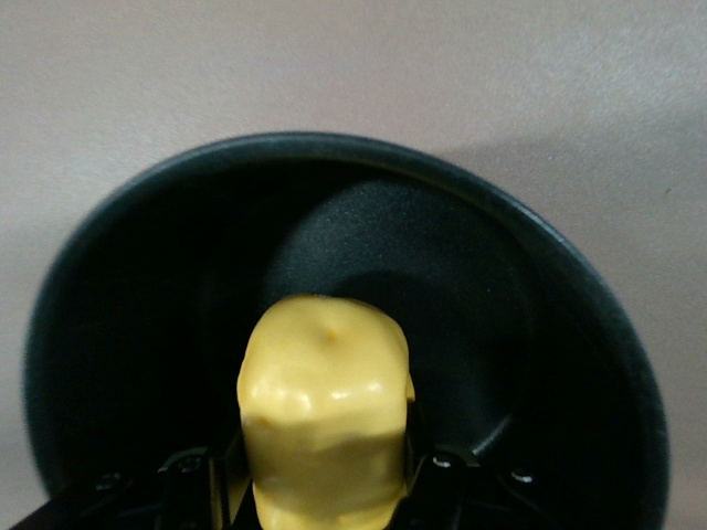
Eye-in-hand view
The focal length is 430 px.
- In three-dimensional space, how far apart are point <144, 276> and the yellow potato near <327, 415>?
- 0.094 m
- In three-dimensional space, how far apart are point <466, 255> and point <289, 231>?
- 0.078 m
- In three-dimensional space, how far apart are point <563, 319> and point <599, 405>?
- 0.034 m
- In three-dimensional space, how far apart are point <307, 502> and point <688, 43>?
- 0.210 m
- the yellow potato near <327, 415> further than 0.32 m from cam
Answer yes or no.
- no
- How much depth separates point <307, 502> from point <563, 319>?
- 0.027 m
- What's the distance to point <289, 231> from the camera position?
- 0.191 m
